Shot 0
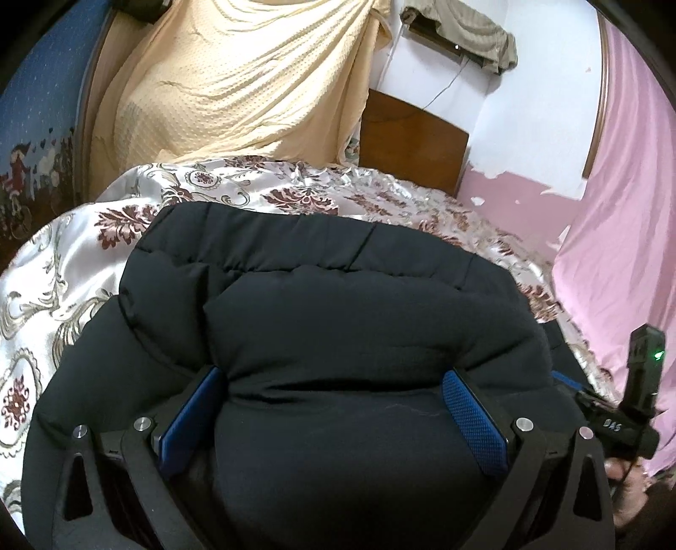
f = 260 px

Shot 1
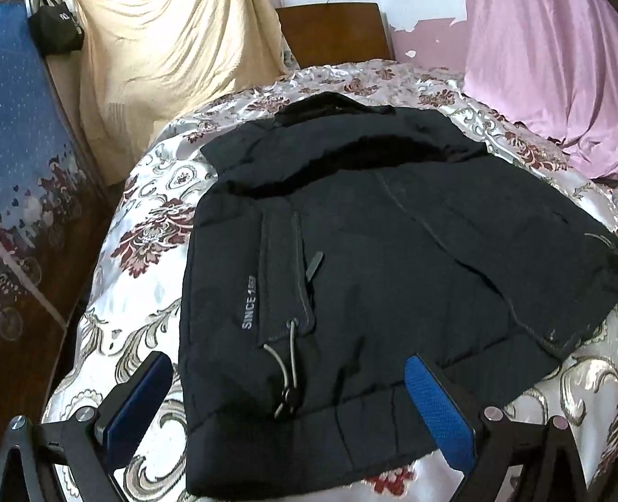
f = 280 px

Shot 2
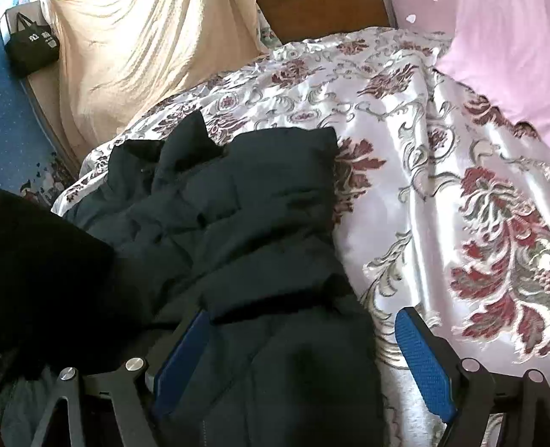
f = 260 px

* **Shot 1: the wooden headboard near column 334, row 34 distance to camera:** 1438 millimetres
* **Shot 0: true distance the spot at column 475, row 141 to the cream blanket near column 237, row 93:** 1441 millimetres
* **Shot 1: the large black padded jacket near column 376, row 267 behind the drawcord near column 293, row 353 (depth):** 50 millimetres
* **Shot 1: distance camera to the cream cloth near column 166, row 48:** 1007 millimetres
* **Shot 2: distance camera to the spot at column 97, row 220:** 347 millimetres
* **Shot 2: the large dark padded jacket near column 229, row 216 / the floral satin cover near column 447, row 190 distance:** 198 millimetres
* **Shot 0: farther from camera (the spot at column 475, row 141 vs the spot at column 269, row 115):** The spot at column 475, row 141
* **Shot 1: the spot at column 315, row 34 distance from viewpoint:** 1415 millimetres
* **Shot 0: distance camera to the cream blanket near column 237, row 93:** 687 millimetres
